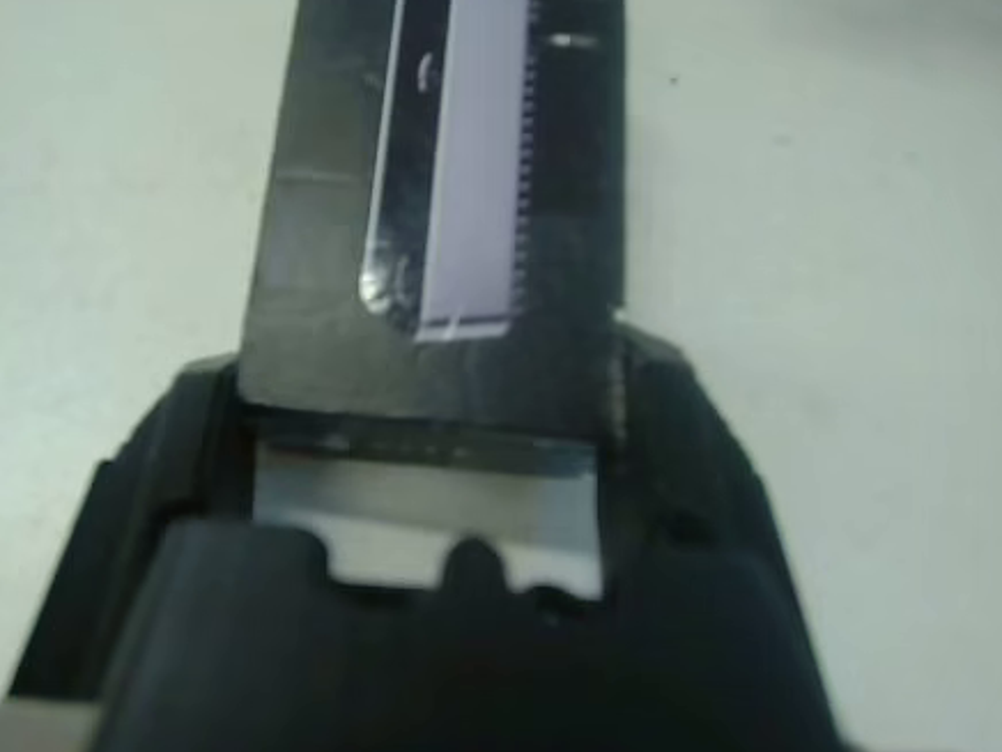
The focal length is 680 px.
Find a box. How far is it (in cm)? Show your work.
Location: (437, 288)
Edge pixels: (274, 154), (621, 165)
Size in the image = sqrt((621 - 274)^2 + (165 - 154)^2) = 347 px
Physical size ≈ 5.3 cm
Depth = focal length * physical size / size in the image = 680 * 5.3 / 347 = 10.4 cm
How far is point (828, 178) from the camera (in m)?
0.167
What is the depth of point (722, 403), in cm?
13.4
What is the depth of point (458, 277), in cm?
9.7
